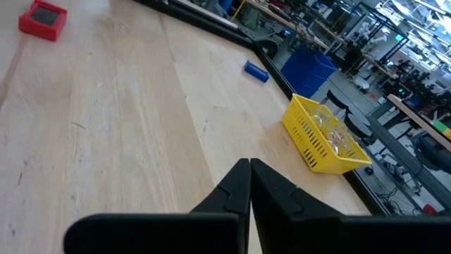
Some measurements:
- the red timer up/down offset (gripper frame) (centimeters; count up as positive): 7.8
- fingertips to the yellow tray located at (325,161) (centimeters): 29.4
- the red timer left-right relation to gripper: left
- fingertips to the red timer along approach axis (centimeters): 20.0
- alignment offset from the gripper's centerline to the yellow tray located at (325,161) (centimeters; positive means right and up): 14.4, -12.4
